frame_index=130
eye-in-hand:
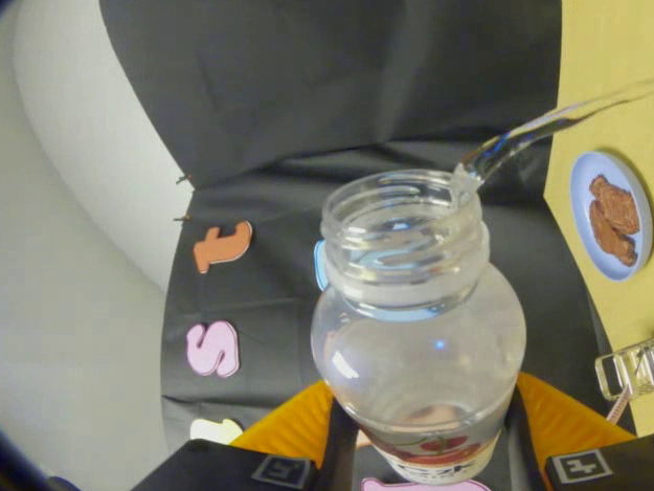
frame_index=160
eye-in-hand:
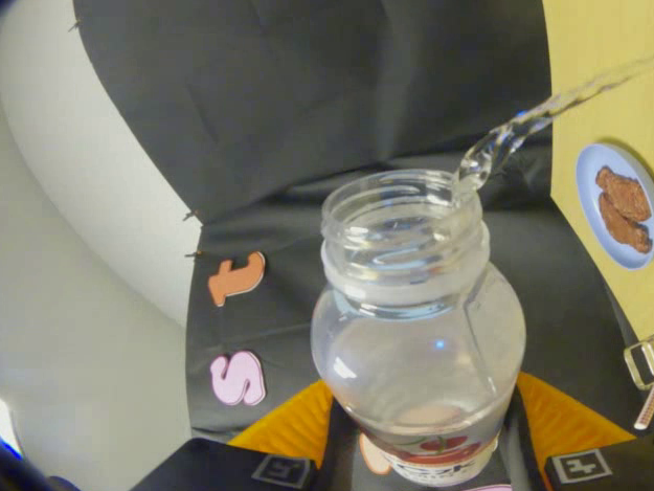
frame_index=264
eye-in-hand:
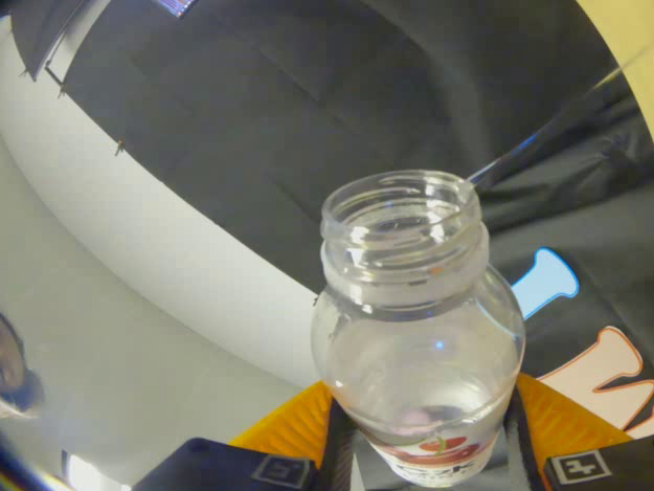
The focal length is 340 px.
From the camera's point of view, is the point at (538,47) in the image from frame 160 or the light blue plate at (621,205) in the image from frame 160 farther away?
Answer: The more distant is the point at (538,47) in the image from frame 160.
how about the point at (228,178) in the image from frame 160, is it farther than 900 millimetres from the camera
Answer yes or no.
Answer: Yes
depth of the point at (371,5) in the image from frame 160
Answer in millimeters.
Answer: It's roughly 766 millimetres from the lens.
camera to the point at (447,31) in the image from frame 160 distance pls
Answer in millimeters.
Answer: It's 762 millimetres away.
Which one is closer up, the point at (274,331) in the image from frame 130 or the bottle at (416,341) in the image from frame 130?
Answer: Looks like the bottle at (416,341) in the image from frame 130.
